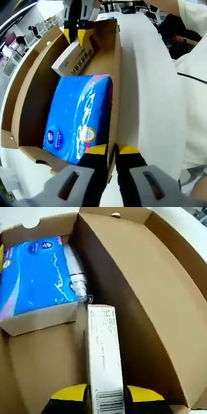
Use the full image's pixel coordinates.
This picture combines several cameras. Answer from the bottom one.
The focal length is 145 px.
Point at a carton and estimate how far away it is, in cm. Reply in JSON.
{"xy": [103, 353], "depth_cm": 12.6}
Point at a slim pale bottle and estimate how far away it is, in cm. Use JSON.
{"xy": [77, 274], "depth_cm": 19.9}
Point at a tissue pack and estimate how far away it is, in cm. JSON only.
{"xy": [35, 281], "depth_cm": 15.3}
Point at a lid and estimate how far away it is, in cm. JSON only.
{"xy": [159, 298], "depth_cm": 13.5}
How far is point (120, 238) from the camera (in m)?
0.173
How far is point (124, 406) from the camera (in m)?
0.100
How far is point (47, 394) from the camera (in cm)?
15.5
